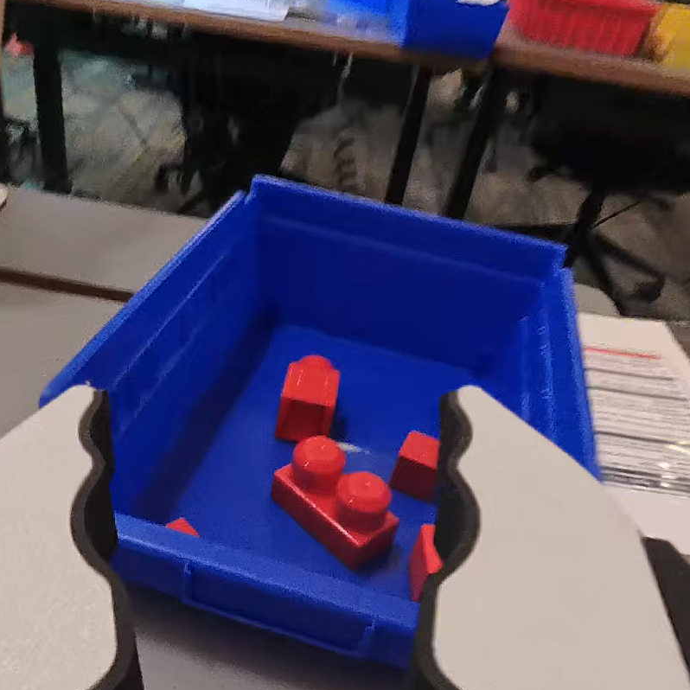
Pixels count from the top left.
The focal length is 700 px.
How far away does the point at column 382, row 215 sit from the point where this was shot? around 48.7 centimeters
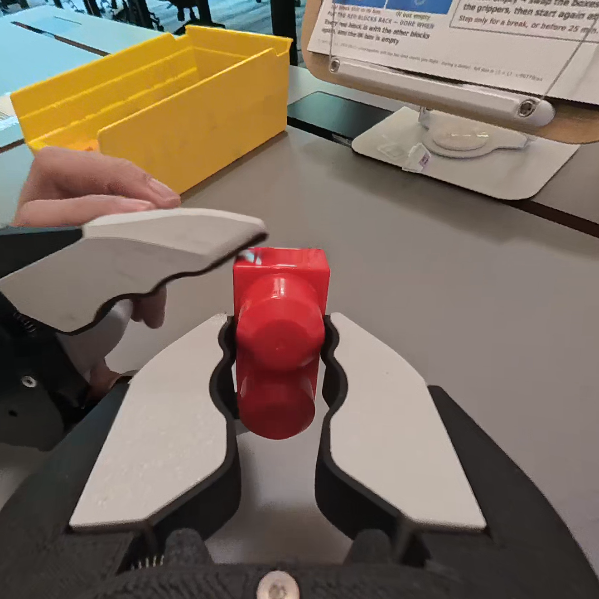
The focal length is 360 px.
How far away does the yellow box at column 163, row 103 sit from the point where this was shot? around 38.7 centimeters
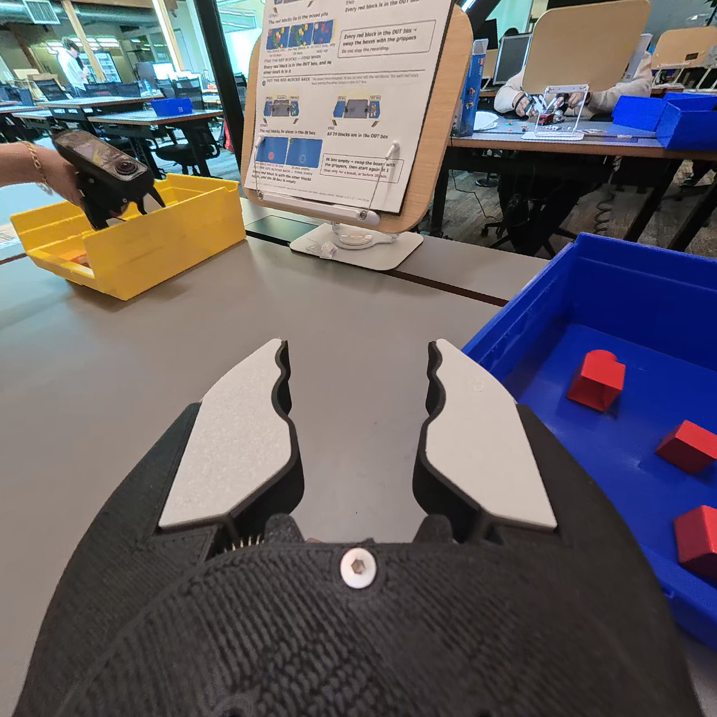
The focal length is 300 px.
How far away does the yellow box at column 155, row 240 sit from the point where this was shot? around 46.3 centimeters
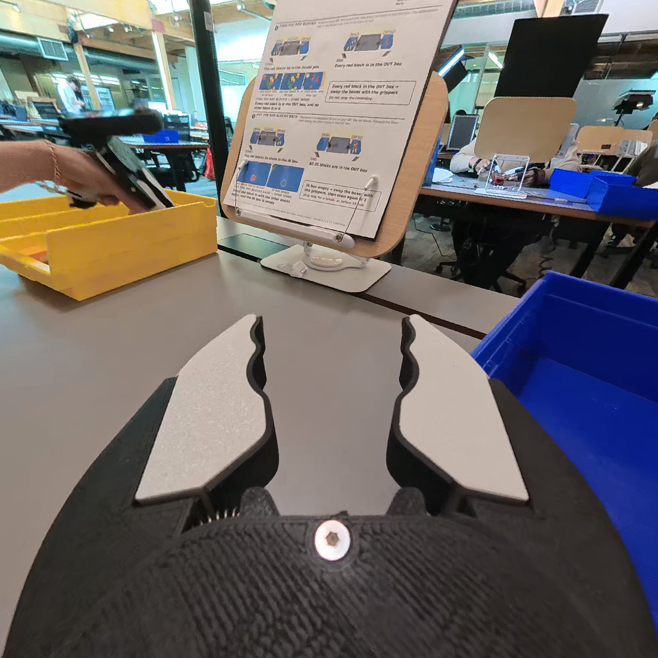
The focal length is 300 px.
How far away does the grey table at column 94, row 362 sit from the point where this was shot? around 33.0 centimeters
